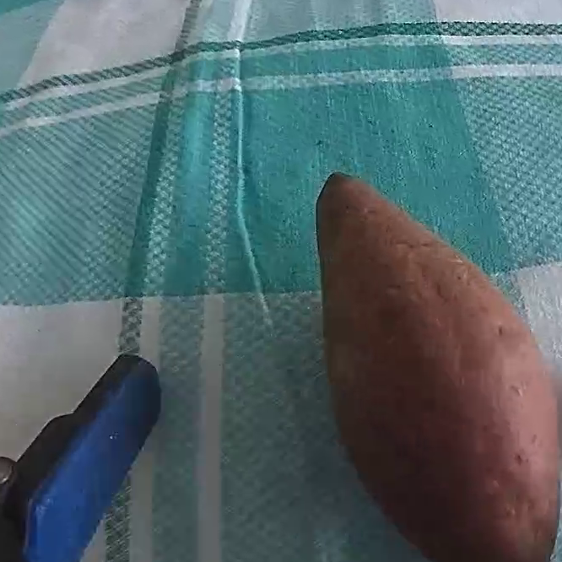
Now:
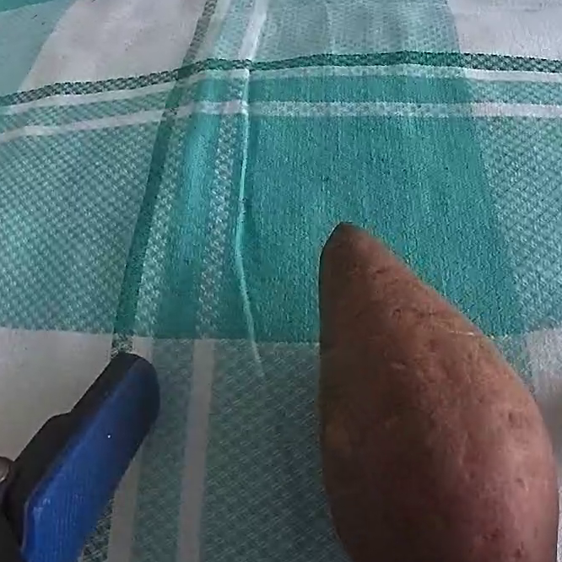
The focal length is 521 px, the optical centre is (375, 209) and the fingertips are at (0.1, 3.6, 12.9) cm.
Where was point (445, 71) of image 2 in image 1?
[424, 39]
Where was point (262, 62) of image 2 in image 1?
[250, 41]
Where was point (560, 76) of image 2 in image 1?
[534, 38]
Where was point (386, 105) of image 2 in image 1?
[370, 73]
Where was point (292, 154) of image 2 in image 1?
[285, 122]
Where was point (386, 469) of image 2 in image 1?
[389, 380]
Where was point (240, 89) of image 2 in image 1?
[232, 67]
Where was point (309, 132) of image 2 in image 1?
[300, 102]
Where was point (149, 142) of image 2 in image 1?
[149, 121]
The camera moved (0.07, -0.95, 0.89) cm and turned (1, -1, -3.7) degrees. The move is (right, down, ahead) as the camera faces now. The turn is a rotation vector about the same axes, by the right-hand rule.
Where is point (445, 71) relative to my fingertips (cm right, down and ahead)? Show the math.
In image 1: (424, 39)
Lens distortion: too large to triangulate
Depth by eye ≈ 16.9 cm
Right of the camera = (x - centre x) · depth / focal length = (445 - 375) · 16.9 / 521 = 2.3 cm
Down from the camera = (y - centre y) · depth / focal length = (71 - 209) · 16.9 / 521 = -4.5 cm
Offset = (right, down, depth) - fingertips = (2.3, -4.5, 16.9) - (0.1, 3.6, 12.9) = (2.2, -8.1, 4.0) cm
Between the fingers? no
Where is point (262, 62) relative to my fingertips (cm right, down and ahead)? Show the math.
In image 1: (250, 41)
Lens distortion: too large to triangulate
Depth by eye ≈ 17.2 cm
Right of the camera ≈ -3.9 cm
Down from the camera ≈ -5.1 cm
Offset = (right, down, depth) - fingertips = (-3.9, -5.1, 17.2) - (0.1, 3.6, 12.9) = (-4.0, -8.7, 4.3) cm
Between the fingers? no
